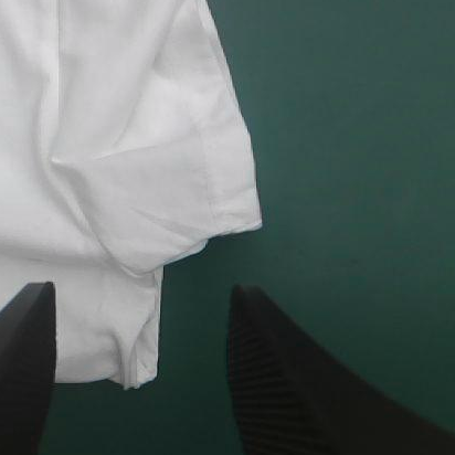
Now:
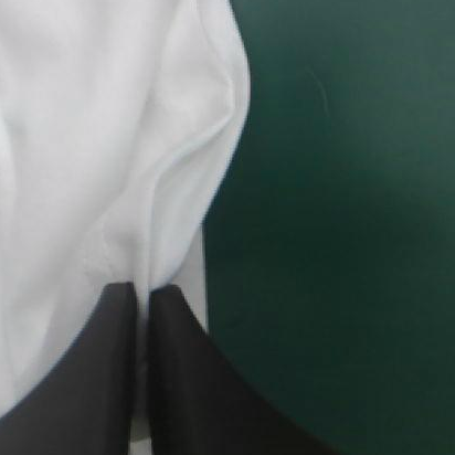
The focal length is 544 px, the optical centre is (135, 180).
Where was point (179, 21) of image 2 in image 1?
[184, 22]
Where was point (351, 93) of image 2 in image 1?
[270, 74]
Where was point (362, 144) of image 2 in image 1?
[273, 102]
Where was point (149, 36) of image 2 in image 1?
[167, 27]
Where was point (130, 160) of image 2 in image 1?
[146, 95]
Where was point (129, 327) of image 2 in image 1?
on the gripper
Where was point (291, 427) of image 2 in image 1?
on the gripper
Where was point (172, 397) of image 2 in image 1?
on the gripper
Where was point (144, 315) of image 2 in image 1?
on the gripper
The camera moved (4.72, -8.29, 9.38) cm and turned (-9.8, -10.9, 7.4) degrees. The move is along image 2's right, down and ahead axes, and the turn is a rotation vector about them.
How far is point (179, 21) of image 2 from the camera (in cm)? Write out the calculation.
Same point in image 1: (184, 22)
Lens distortion: small
With the camera's turn undone = (184, 22) rotated by (9.8, 10.9, -7.4) degrees = (269, -106)
Disparity in y = -106 - 21 = -127 px
Pixels from centre = -106 - 180 = -286 px
Depth = (focal length * move down - pixels from centre * move ahead) / disparity = (544 * (-8.29) - (-286) * 9.38) / (-127) = (-4509.76 - (-2682.68)) / (-127) = -1827.08 / (-127) = 14.4 cm
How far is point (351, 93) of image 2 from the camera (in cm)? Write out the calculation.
Same point in image 1: (270, 74)
Lens distortion: small
With the camera's turn undone = (270, 74) rotated by (9.8, 10.9, -7.4) degrees = (374, -64)
Disparity in y = -64 - 93 = -157 px
Pixels from centre = -64 - 180 = -244 px
Depth = (focal length * move down - pixels from centre * move ahead) / disparity = (544 * (-8.29) - (-244) * 9.38) / (-157) = (-4509.76 - (-2288.72)) / (-157) = -2221.04 / (-157) = 14.1 cm
